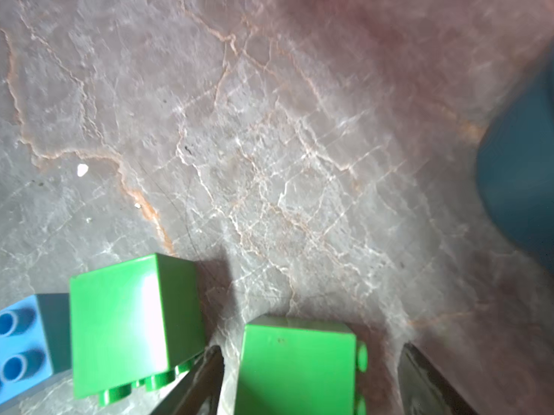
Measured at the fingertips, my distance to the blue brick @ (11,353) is 112 mm.
